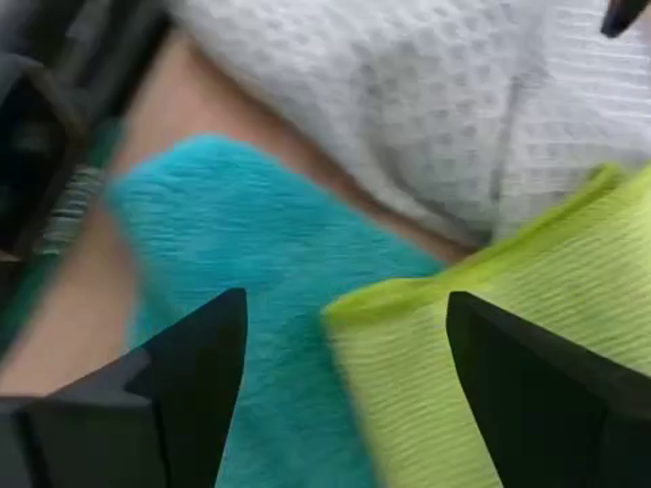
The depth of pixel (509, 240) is 13.5 centimetres.
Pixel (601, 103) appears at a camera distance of 20.3 centimetres.
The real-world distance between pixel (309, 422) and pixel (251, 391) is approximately 1.9 centimetres.
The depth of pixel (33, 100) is 10.2 centimetres.
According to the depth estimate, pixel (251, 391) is 12.1 centimetres from the camera.
